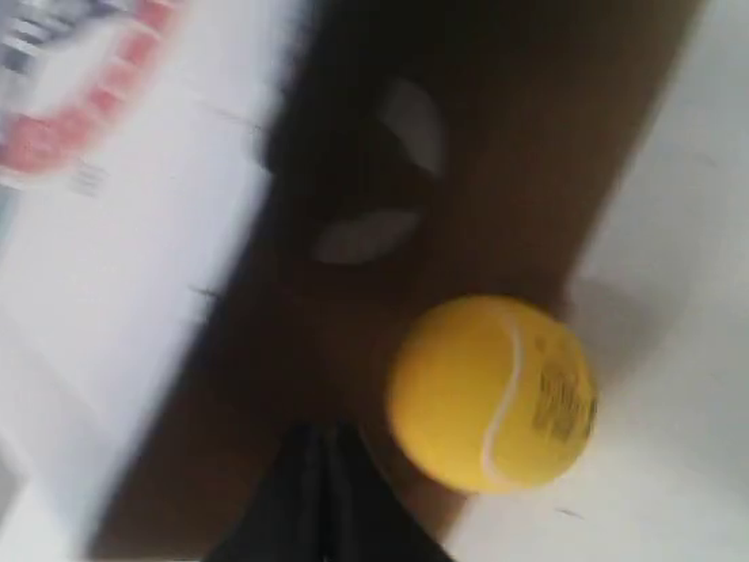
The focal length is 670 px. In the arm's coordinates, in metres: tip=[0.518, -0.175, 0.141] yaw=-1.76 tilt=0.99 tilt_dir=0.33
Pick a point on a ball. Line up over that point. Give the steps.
Ball: at (491, 394)
Spot straight below the gripper: (559, 540)
Offset right in the picture ~ 0.010 m (measured parallel to the ground, though from here the point appears left of the landing spot)
Offset up in the picture ~ 0.029 m
Picture right, in the arm's axes = (cos(yaw), sin(yaw)) = (cos(-1.76), sin(-1.76)) = (-0.188, -0.982)
Picture up, in the arm's axes = (-sin(yaw), cos(yaw)) = (0.982, -0.188)
Move = offset right * picture right + offset up * picture up = 0.010 * (-0.188, -0.982) + 0.029 * (0.982, -0.188) = (0.027, -0.015) m
Target = tip + move = (0.518, -0.175) + (0.027, -0.015) = (0.545, -0.190) m
Distance to move = sqrt(0.027**2 + (-0.015)**2) = 0.031 m
Lined up before moving (within 0.02 m)? 0.031 >= 0.02, so no
